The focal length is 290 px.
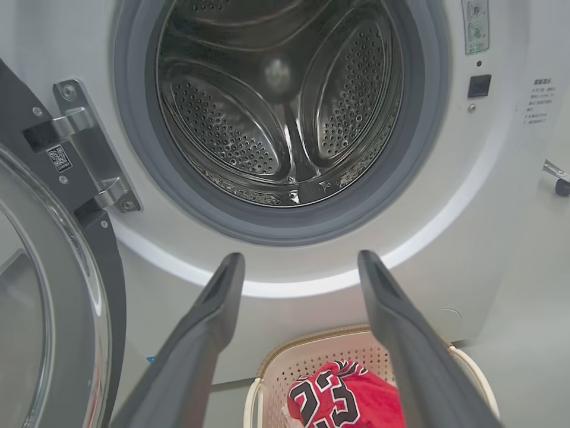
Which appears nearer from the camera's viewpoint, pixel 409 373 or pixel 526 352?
pixel 409 373

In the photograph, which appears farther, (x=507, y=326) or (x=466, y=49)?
(x=507, y=326)

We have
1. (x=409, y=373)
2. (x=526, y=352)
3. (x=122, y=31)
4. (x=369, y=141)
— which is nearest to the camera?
(x=409, y=373)

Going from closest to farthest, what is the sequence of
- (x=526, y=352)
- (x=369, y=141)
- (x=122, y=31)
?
(x=122, y=31), (x=369, y=141), (x=526, y=352)

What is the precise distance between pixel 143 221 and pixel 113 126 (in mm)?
109

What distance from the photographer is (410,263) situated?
1.220 feet

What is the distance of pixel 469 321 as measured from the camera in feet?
1.485

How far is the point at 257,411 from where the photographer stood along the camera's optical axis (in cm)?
35.2

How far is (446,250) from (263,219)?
0.235m

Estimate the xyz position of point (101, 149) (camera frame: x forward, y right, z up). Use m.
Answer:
(0.278, -0.171, 0.060)

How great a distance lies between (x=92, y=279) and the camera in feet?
0.573

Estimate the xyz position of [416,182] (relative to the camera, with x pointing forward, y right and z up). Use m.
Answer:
(0.331, 0.152, 0.036)

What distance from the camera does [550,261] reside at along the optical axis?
0.634 metres

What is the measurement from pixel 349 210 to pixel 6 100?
0.313 metres

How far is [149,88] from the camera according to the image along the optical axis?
0.268 metres

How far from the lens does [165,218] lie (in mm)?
342

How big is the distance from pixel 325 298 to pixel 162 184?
0.249 m

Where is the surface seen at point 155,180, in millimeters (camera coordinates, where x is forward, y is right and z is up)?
(314, -135, 35)

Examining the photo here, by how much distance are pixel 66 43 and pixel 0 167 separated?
5.43 inches

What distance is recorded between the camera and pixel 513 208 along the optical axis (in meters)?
0.337

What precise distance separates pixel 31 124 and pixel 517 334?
2.392 ft

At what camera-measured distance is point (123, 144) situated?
0.293 m
